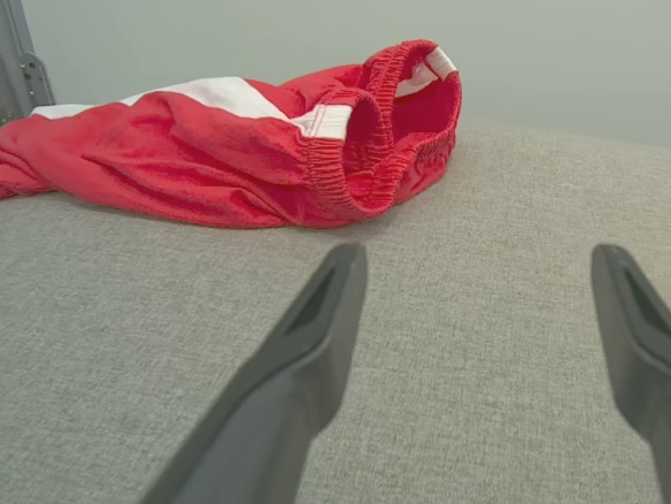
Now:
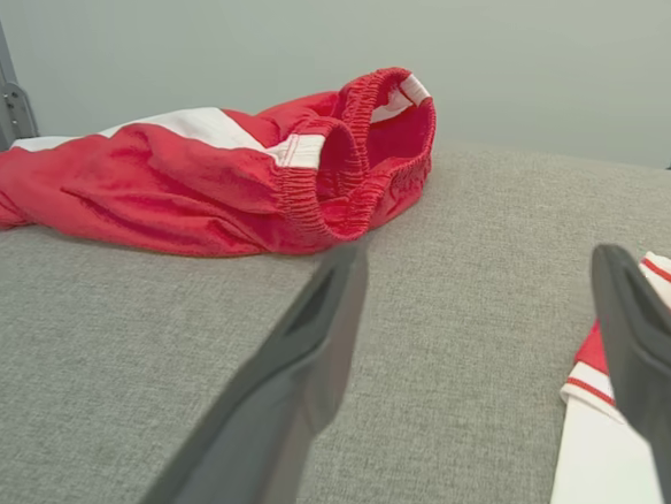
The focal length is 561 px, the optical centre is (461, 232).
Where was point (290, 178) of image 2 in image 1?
[316, 149]
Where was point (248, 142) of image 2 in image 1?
[273, 111]
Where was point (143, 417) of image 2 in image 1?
[167, 386]
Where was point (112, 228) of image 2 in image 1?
[134, 196]
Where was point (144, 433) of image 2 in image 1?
[169, 403]
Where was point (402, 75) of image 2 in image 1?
[428, 47]
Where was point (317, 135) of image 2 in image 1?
[344, 105]
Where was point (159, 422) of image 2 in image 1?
[183, 393]
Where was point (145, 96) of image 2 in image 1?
[161, 68]
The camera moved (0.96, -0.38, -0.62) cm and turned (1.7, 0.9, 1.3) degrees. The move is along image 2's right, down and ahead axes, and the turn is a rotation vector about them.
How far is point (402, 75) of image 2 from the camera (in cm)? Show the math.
Match in image 1: (428, 47)
Lens distortion: small
Corrected for the turn = (428, 47) rotated by (-1.7, -0.9, -1.3) degrees = (416, 66)
Shift in x = 416 − 402 = 14 px
Pixels from centre = 416 − 461 = -45 px
Depth = (focal length × move right − pixels from centre × move ahead) / shift = (561 × 0.96 − (-45) × (-0.62)) / 14 = (538.56 − 27.9) / 14 = 510.66 / 14 = 36.5 cm
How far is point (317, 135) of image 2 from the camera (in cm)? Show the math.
Match in image 1: (344, 105)
Lens distortion: small
Corrected for the turn = (344, 105) rotated by (-1.7, -0.9, -1.3) degrees = (333, 125)
Shift in x = 333 − 317 = 16 px
Pixels from centre = 333 − 461 = -128 px
Depth = (focal length × move right − pixels from centre × move ahead) / shift = (561 × 0.96 − (-128) × (-0.62)) / 16 = (538.56 − 79.36) / 16 = 459.2 / 16 = 28.7 cm
